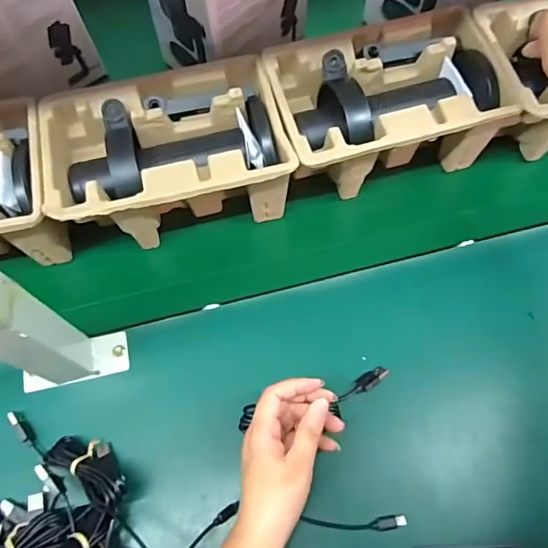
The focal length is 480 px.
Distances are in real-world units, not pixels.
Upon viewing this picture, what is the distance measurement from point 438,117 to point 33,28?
43.2cm

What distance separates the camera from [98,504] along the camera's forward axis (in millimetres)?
390

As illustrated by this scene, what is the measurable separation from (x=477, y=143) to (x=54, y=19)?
473mm

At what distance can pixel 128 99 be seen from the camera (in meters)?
0.48

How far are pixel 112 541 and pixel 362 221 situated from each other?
41.9cm

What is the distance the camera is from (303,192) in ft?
1.93

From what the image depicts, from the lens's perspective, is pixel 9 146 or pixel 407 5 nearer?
pixel 9 146

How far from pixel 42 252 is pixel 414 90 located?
1.386 ft

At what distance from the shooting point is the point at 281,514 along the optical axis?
35.0 centimetres

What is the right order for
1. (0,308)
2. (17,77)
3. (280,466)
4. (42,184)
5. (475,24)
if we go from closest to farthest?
(0,308) < (280,466) < (42,184) < (475,24) < (17,77)

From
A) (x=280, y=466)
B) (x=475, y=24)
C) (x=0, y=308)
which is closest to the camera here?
(x=0, y=308)

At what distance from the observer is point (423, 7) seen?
56.4 cm

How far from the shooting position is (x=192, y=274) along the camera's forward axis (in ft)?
1.87

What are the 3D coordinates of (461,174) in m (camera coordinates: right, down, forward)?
(0.221, -0.118, 0.571)

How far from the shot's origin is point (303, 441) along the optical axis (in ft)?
1.22

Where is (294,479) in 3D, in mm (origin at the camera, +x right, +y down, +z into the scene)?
(15, 153, 359)

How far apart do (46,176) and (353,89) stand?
0.977 ft

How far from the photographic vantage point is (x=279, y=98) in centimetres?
46.5

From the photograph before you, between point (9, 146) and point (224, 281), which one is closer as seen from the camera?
point (9, 146)

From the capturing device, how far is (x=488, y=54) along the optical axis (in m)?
0.48

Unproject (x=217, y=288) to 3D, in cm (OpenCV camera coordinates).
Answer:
(-6.8, 1.7, 57.9)

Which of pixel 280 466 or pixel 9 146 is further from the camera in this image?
pixel 9 146

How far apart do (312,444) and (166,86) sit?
366mm
